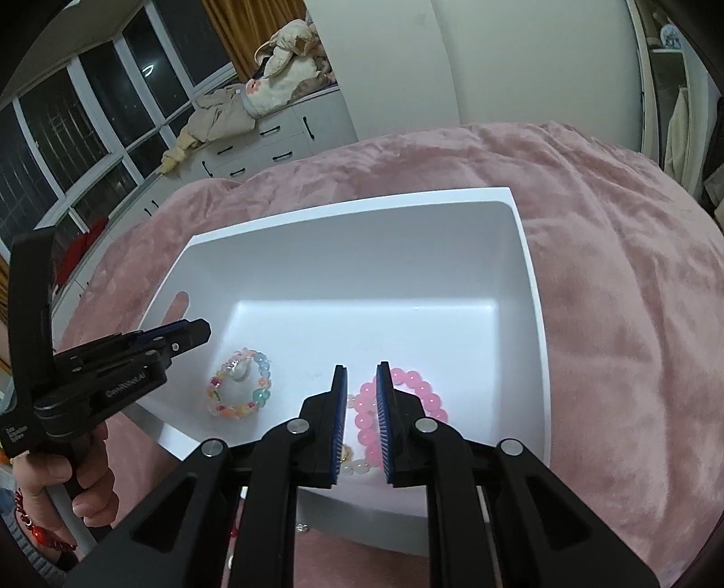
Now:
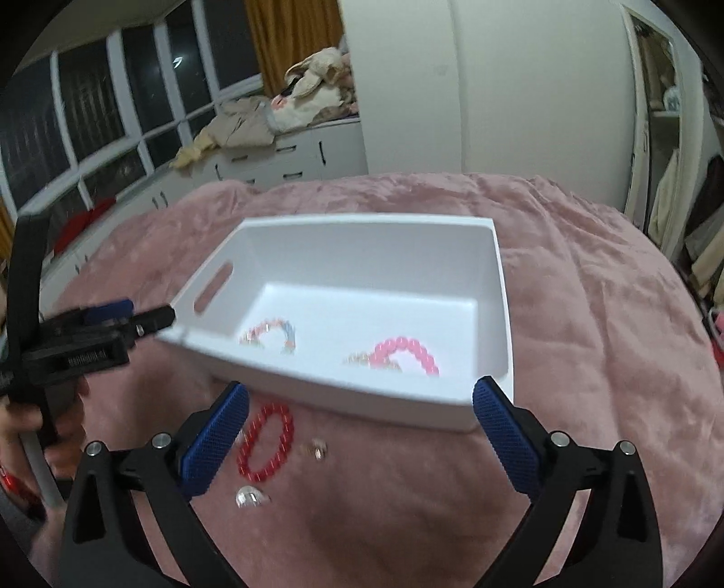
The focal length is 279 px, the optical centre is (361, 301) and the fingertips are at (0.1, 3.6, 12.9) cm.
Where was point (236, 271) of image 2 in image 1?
[194, 298]
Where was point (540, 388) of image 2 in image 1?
[584, 433]
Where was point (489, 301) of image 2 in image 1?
[513, 301]
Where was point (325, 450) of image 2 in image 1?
[308, 527]
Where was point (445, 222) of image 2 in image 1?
[448, 201]
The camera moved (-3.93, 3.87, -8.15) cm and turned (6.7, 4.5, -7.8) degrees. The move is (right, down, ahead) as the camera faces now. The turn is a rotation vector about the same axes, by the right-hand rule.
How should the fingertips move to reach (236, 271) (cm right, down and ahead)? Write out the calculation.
Same point in image 1: (194, 298)
Lens distortion: too large to triangulate
Depth by eye ~ 32.1 cm
Right of the camera ~ -15.6 cm
Down from the camera ~ -3.7 cm
Offset = (right, down, depth) - fingertips = (-15.6, -3.7, 32.1) - (0.1, 3.6, 12.9) = (-15.7, -7.3, 19.2) cm
Is that point where the fingertips would close? no
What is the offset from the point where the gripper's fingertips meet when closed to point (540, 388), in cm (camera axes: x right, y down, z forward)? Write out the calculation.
Same point in image 1: (584, 433)
Lens distortion: too large to triangulate
Depth by eye ~ 20.2 cm
Right of the camera ~ 15.9 cm
Down from the camera ~ 7.8 cm
Offset = (right, down, depth) - fingertips = (15.9, 7.8, 20.2) - (0.1, 3.6, 12.9) = (15.8, 4.2, 7.3) cm
Is that point where the fingertips would close? no
